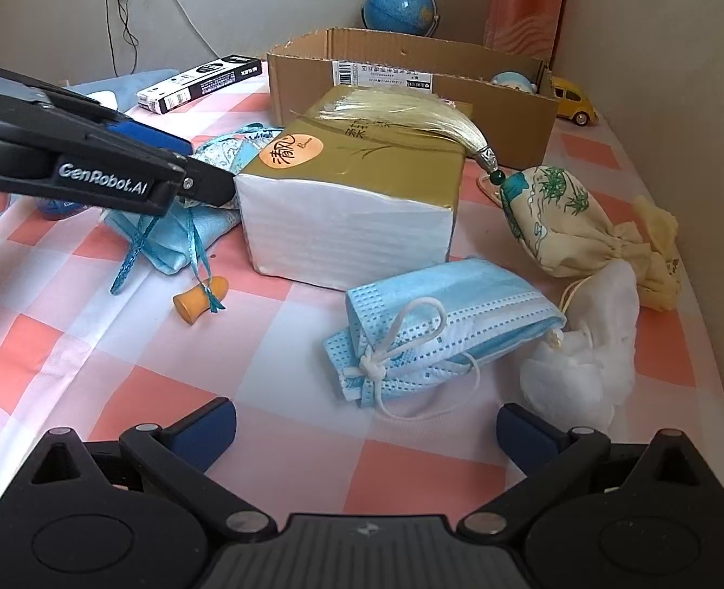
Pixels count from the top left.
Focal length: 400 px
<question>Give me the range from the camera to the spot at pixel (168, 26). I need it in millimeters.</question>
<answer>1154</answer>
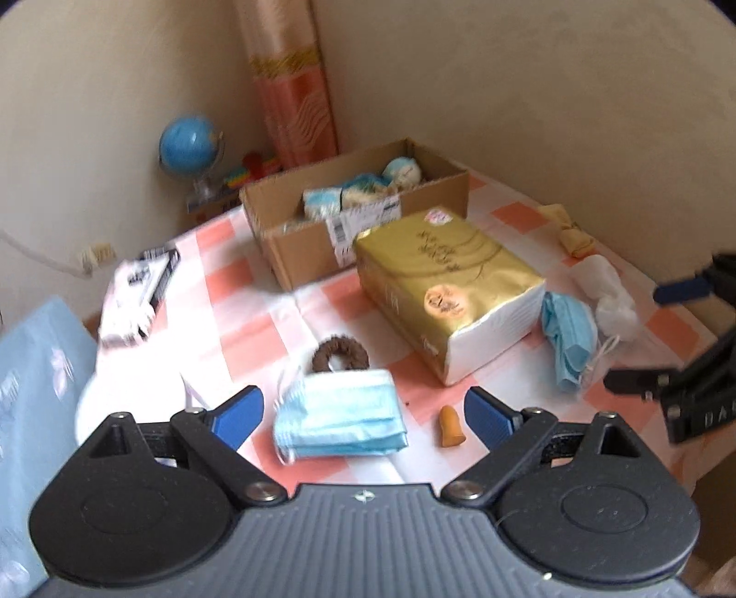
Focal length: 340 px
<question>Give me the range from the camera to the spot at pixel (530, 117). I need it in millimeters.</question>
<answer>341</answer>
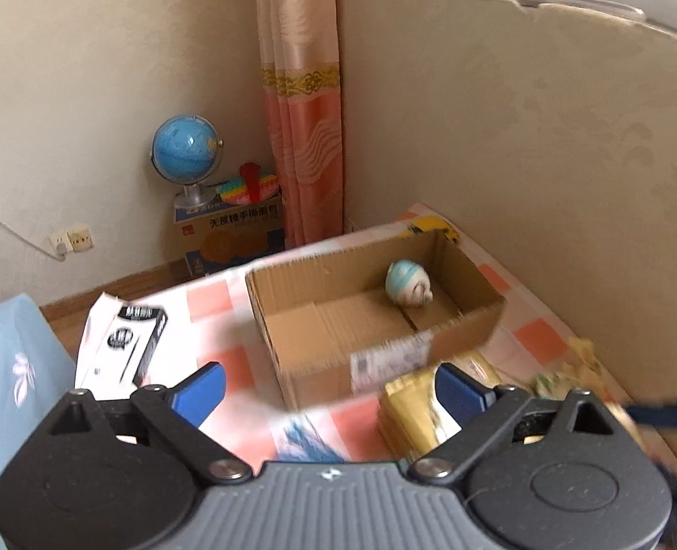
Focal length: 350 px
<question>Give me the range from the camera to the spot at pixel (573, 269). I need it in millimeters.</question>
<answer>343</answer>
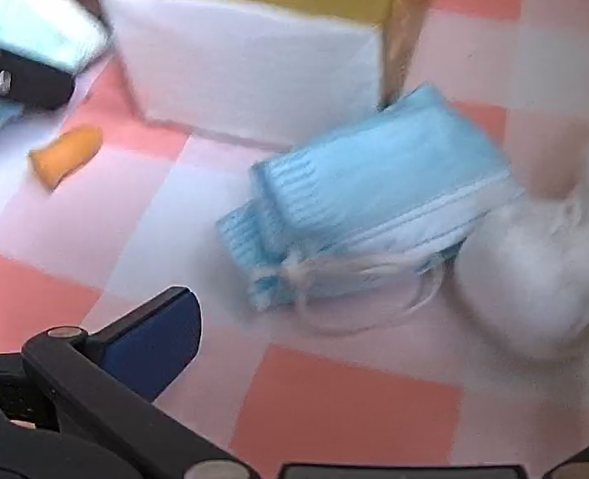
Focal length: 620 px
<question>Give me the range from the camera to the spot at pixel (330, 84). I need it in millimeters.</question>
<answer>184</answer>
